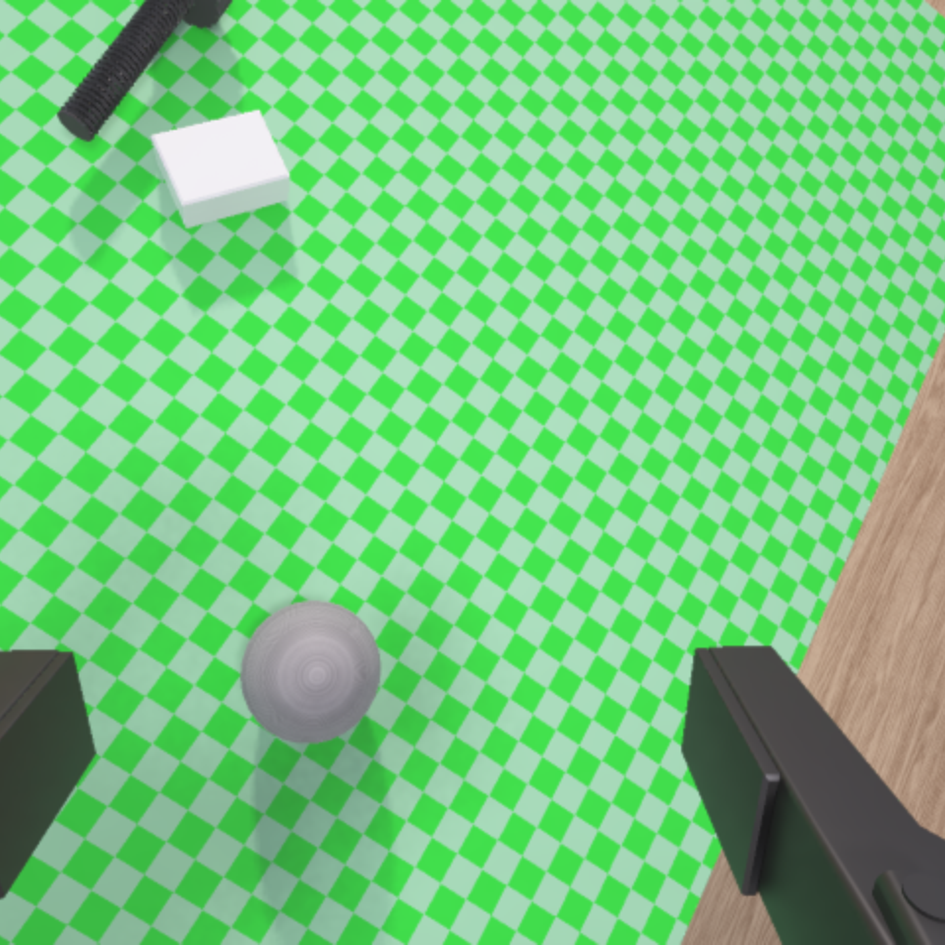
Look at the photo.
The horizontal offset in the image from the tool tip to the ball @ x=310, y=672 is 0.05 meters to the left.
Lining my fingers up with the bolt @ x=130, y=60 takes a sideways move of 0.16 meters to the left.
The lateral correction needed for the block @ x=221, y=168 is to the left.
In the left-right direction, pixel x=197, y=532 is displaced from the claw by 0.12 meters to the left.
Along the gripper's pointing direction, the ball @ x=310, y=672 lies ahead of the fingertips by 0.18 meters.
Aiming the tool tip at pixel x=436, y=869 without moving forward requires 0.00 meters to the right and 0.26 meters down.
